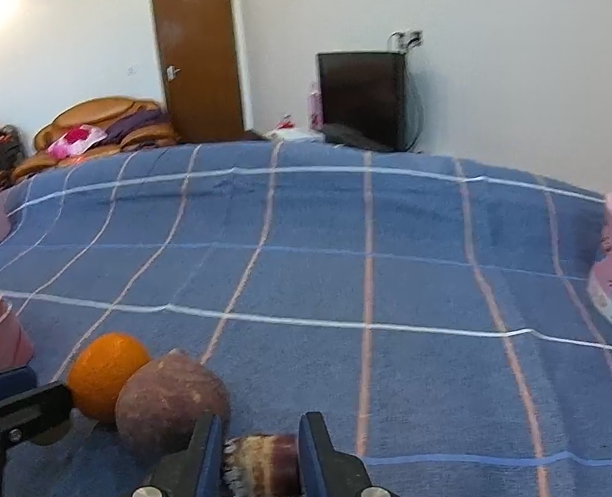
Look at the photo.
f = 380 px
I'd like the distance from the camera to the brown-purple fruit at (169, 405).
0.122m.

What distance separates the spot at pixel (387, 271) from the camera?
0.280m.

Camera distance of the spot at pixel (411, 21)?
1.401m.

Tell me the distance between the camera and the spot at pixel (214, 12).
3.610m.

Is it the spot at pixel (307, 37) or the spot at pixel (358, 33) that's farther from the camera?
The spot at pixel (307, 37).

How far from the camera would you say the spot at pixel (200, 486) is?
0.071m.

